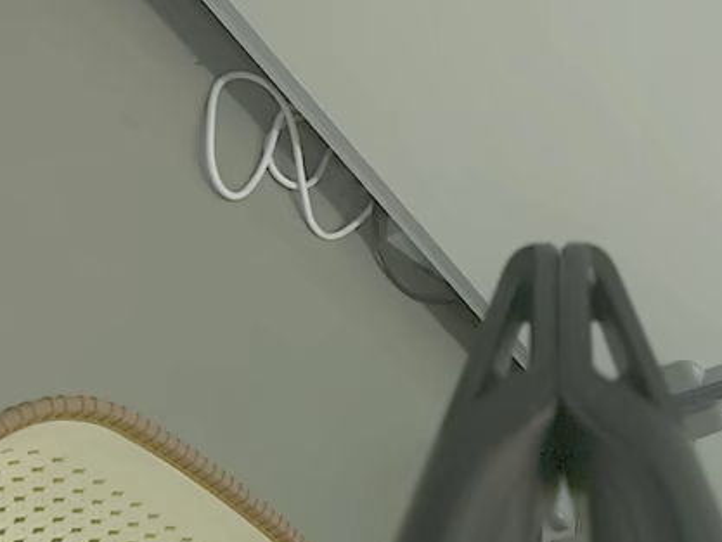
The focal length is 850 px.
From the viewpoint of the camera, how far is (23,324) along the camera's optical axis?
24.72 inches

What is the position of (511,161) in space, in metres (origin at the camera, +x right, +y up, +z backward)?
(0.142, 0.103, -0.794)

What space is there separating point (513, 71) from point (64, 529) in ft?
1.56

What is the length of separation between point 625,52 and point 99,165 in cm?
43.1

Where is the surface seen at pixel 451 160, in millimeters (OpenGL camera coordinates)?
(87, 106, -812)

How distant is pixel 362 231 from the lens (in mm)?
934

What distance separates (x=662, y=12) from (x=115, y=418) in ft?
1.63

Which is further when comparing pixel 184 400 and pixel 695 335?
pixel 695 335

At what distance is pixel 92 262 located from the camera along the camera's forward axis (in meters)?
0.68

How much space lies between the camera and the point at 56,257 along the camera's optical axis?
664 mm

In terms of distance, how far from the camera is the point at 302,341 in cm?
81.1

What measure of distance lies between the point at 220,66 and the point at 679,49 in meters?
0.44

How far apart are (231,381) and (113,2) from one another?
1.123ft

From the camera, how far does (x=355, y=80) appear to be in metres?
0.79

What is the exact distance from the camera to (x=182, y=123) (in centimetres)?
79.6

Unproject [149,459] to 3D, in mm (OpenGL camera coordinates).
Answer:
(-103, -96, -480)

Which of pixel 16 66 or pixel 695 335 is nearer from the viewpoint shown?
pixel 16 66

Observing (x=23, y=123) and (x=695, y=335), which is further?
(x=695, y=335)

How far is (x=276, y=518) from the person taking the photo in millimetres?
498

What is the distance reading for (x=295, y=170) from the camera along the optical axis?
0.88 meters

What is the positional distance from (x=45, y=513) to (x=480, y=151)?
0.46m
